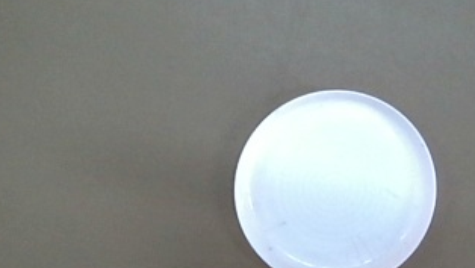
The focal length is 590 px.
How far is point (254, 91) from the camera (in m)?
0.538
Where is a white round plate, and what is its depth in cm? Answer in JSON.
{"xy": [336, 174], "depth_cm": 54.7}
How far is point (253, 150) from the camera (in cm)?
53.7
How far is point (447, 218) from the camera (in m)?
0.558
